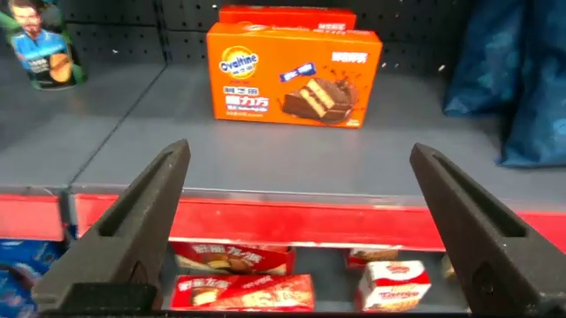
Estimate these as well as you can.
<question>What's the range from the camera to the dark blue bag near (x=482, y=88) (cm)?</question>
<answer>About 37.4 cm.</answer>
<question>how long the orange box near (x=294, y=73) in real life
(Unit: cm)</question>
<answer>around 18.9 cm</answer>
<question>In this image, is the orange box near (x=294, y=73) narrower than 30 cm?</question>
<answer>Yes.</answer>
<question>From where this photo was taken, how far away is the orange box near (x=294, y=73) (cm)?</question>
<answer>33.3 cm or so.</answer>
